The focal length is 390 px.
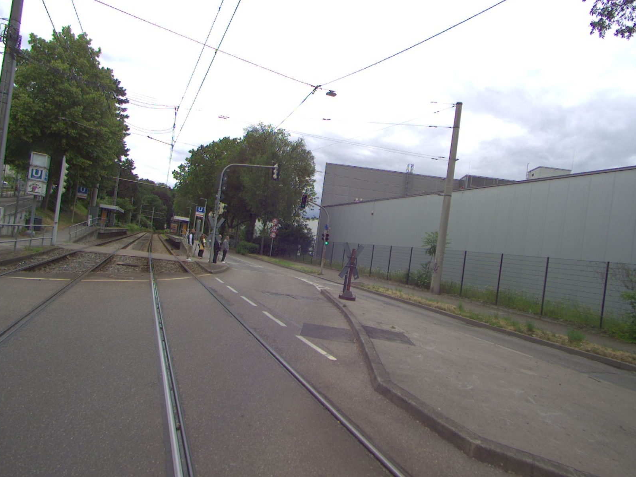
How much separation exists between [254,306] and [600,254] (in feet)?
56.4

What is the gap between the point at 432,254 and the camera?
963 inches

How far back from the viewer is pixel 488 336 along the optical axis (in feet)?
37.2

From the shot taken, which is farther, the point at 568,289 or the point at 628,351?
the point at 568,289

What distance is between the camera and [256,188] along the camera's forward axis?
45.3 meters

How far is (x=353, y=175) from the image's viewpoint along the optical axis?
5012 centimetres

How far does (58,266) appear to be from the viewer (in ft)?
45.4

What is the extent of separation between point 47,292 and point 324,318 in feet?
18.9

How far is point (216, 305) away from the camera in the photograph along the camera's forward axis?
8840 mm

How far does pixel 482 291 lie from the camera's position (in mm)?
22415

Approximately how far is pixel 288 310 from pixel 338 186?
135 feet

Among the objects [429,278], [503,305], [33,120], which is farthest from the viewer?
[33,120]

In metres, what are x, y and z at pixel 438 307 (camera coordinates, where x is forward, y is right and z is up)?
(16.69, 5.19, -2.87)

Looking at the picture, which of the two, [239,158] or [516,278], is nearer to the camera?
[516,278]

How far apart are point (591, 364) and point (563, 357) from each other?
0.66m

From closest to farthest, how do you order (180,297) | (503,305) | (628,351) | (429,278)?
(180,297), (628,351), (503,305), (429,278)

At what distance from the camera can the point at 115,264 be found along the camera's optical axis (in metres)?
16.9

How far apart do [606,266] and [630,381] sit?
12.3m

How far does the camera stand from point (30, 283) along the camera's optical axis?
27.7 feet

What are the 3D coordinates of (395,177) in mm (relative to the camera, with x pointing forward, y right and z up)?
(49631, 9821, 7463)

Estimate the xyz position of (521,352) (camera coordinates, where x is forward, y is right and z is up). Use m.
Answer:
(9.27, 4.91, -2.65)

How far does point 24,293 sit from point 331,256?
31.1m

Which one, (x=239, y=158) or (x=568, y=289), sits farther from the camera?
(x=239, y=158)
